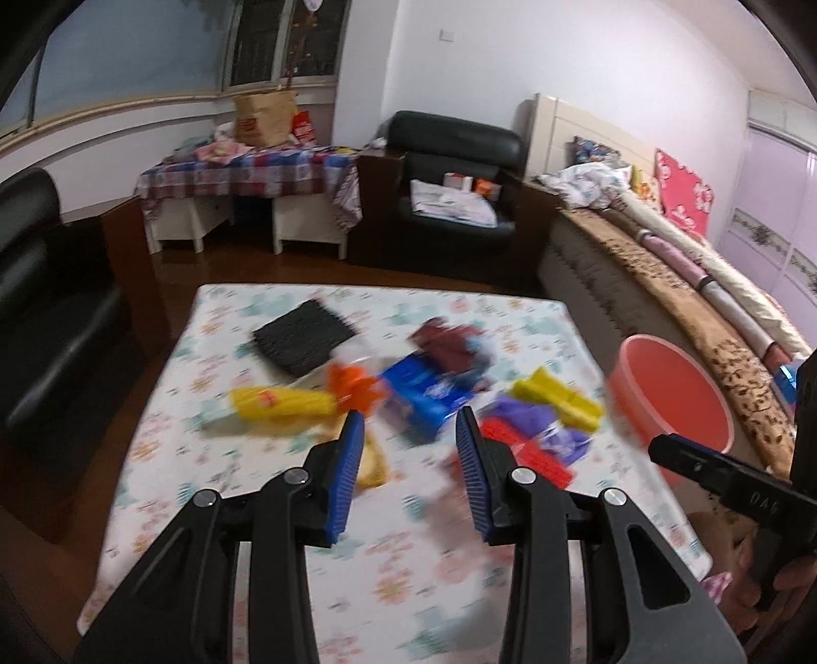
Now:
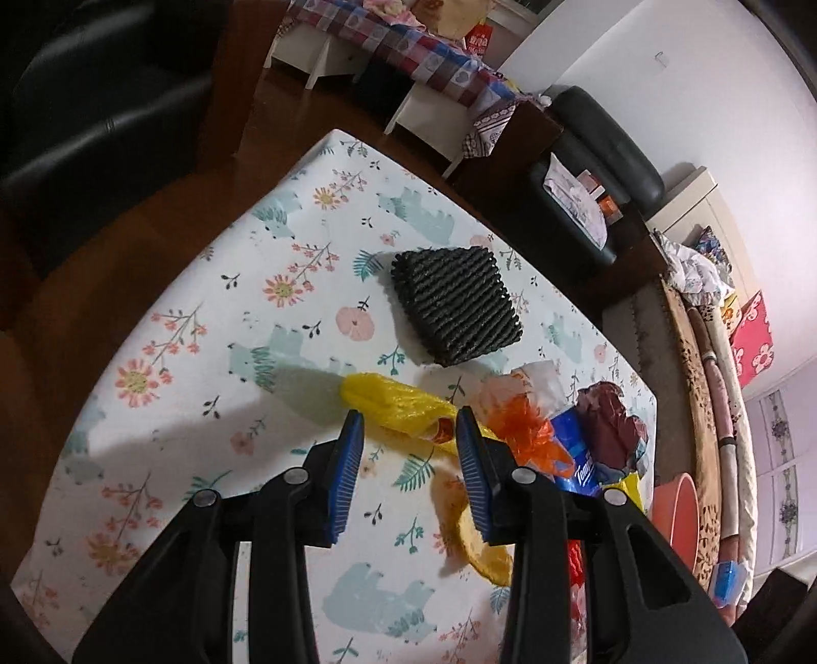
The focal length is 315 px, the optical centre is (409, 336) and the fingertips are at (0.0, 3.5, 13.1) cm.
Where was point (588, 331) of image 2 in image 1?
[438, 299]
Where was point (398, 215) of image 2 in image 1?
[254, 314]
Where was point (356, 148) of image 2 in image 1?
[217, 290]
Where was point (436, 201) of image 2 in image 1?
[275, 291]
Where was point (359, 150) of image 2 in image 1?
[220, 290]
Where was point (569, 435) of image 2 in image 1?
[407, 372]
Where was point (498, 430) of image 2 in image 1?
[342, 394]
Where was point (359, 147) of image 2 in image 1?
[218, 288]
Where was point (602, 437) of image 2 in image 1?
[442, 357]
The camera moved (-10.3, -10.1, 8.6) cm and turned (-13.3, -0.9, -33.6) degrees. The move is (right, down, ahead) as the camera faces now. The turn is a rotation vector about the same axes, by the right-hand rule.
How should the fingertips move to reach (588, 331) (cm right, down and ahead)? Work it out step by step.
Same point in image 1: (438, 299)
Lens distortion: too large to triangulate
Depth: about 30.5 cm
Right of the camera: about 19.6 cm
Down from the camera: about -0.6 cm
From the fingertips = (right, down, depth) - fingertips = (19.6, -0.6, 30.5) - (0.0, 3.5, 13.1) = (19.6, -4.1, 17.4) cm
Between the fingers? no
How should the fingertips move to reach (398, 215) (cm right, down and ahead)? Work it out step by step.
Same point in image 1: (254, 314)
Lens distortion: too large to triangulate
Depth: about 22.8 cm
Right of the camera: about -0.9 cm
Down from the camera: about -9.2 cm
From the fingertips = (right, down, depth) - fingertips = (-0.9, -9.2, 22.8) - (0.0, 3.5, 13.1) = (-0.9, -12.7, 9.7) cm
Between the fingers? no
